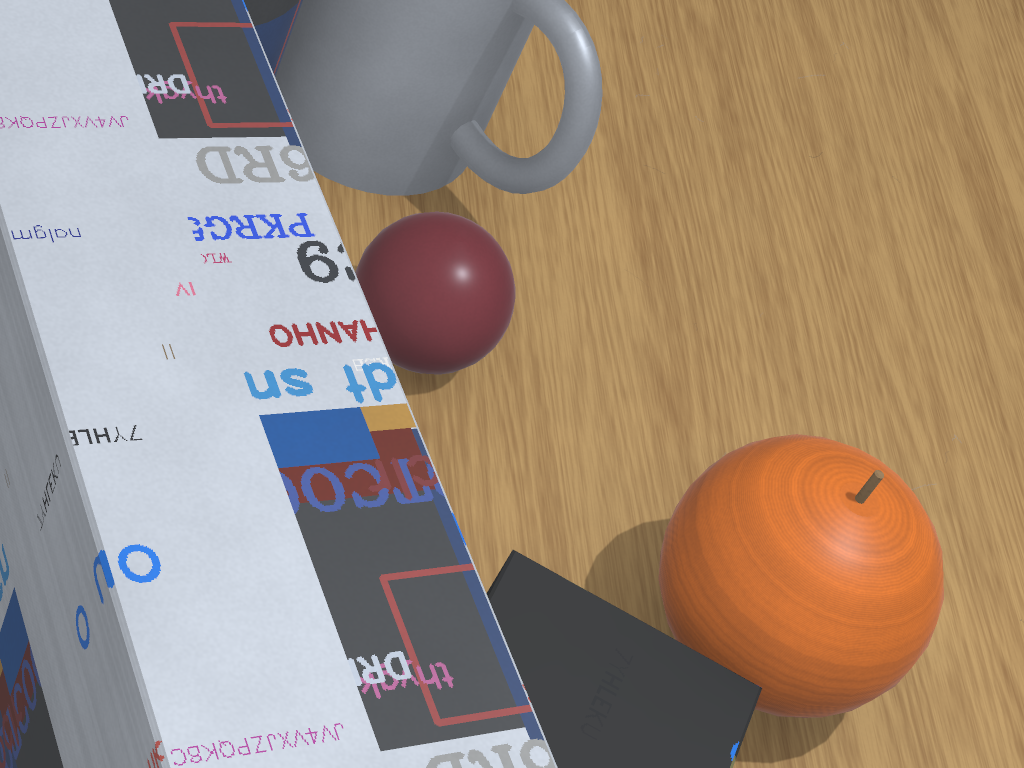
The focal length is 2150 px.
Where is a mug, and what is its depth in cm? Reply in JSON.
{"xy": [430, 91], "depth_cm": 58.6}
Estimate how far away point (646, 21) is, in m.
0.712
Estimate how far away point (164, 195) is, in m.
0.358
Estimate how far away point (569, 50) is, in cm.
56.2
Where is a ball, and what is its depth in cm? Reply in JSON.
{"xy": [437, 291], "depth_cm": 54.4}
